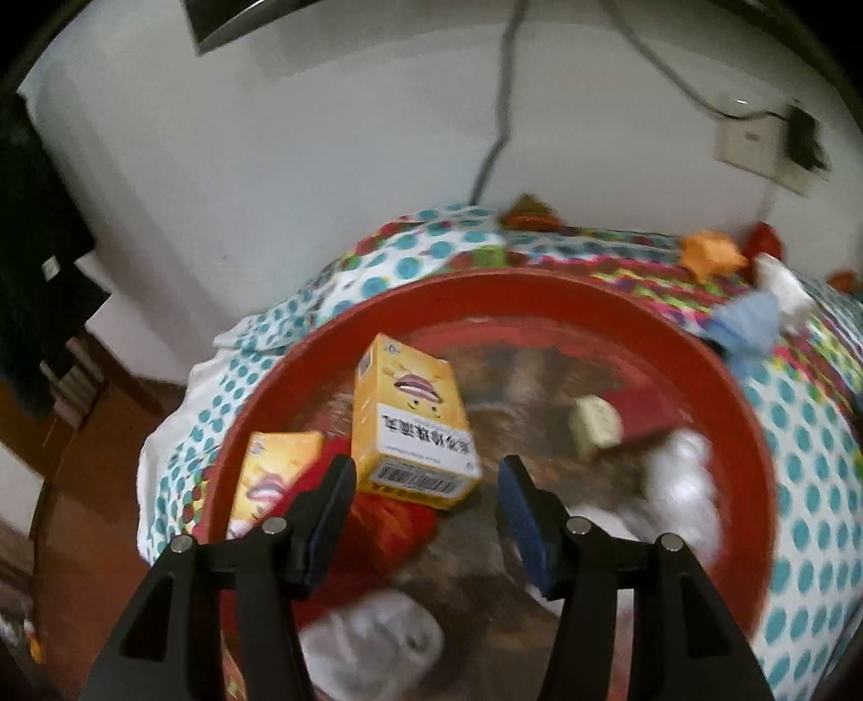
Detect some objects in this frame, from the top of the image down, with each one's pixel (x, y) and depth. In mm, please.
- polka dot cloth: [423, 242], 301 mm
- polka dot cloth: [247, 352], 523 mm
- yellow medicine box: [412, 441], 139 mm
- yellow medicine box: [272, 463], 170 mm
- white cloth: [680, 489], 114 mm
- red cloth: [379, 534], 131 mm

